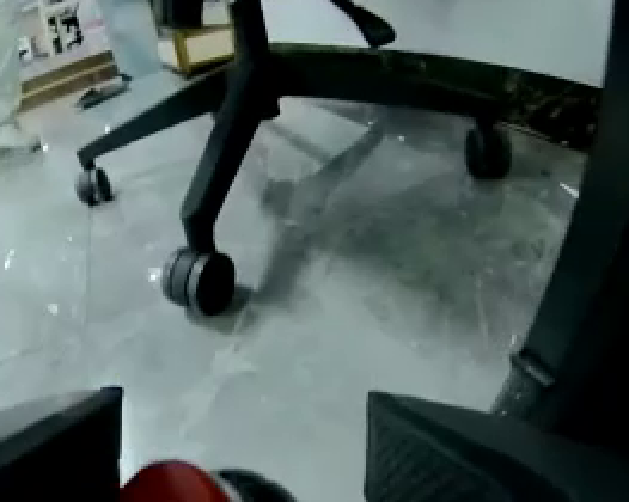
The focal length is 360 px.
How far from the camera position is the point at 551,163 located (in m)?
0.491

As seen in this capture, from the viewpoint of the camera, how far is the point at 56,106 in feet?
5.702

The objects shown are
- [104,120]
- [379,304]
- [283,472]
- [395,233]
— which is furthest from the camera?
[104,120]

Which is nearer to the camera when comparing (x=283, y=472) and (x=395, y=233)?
(x=283, y=472)

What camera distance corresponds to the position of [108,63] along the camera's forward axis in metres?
2.243

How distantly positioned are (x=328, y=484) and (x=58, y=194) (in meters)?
0.733

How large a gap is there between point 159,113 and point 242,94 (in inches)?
7.05

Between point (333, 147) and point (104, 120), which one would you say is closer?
point (333, 147)

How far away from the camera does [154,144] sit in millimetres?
773

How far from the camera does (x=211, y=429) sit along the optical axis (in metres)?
0.255

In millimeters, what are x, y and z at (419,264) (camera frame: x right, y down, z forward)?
(108, 14, 376)

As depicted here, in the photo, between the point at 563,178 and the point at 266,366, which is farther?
the point at 563,178

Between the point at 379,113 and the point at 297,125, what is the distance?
0.564 feet

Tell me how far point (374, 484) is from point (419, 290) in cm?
27.6

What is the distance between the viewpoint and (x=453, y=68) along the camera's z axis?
63.7cm

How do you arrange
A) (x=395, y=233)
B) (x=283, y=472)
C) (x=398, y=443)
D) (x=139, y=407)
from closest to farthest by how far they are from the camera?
(x=398, y=443) → (x=283, y=472) → (x=139, y=407) → (x=395, y=233)

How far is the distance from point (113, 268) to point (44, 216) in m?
0.300

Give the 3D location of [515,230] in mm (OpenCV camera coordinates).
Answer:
(227, -20, 397)

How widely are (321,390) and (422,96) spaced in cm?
39.7

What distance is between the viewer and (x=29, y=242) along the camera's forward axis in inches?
19.38

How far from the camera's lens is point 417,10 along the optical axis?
634mm

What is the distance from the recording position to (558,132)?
515 millimetres

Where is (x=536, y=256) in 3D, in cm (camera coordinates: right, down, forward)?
(23.2, 0.8, 36.2)
